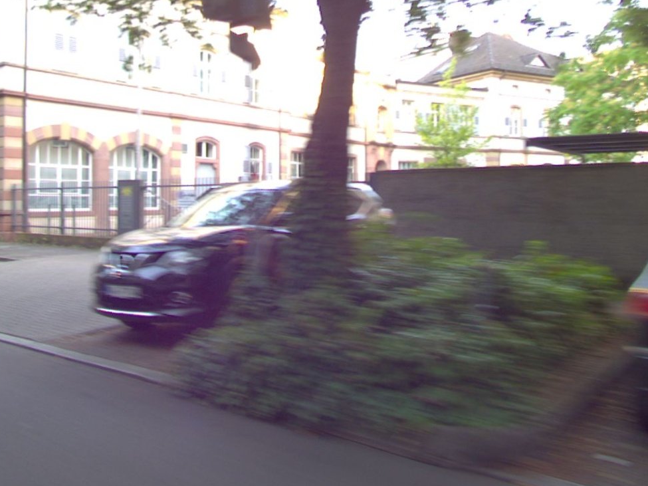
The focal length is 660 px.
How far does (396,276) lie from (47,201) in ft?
59.8

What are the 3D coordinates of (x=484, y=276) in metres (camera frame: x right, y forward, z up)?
(1.40, 6.10, -0.27)

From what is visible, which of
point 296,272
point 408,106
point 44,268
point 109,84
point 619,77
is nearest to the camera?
point 296,272

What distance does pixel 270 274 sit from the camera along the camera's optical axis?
6938mm

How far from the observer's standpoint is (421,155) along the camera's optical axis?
41.0 m

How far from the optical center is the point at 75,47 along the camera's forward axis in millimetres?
20851

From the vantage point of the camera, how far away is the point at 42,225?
20.3 m

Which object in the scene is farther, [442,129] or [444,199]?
[442,129]

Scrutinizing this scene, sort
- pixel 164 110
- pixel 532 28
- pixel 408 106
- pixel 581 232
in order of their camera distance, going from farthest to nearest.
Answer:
pixel 408 106, pixel 164 110, pixel 581 232, pixel 532 28

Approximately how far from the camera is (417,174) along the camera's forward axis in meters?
41.0

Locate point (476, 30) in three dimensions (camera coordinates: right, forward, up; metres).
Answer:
(2.53, 11.22, 3.46)

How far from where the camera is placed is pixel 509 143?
44192 millimetres

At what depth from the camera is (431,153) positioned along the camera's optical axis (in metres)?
41.4

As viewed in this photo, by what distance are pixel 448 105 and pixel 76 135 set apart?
2692 centimetres

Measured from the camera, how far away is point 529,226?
418 inches

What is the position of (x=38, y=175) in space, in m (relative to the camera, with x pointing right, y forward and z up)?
(-9.18, 20.39, 2.07)

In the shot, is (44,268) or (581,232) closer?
(581,232)

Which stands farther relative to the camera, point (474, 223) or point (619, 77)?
point (619, 77)

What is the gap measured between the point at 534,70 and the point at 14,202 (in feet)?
121

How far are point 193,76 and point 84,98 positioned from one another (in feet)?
17.3

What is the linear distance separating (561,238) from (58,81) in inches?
648

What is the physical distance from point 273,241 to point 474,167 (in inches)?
234

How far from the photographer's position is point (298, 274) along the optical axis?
21.0ft
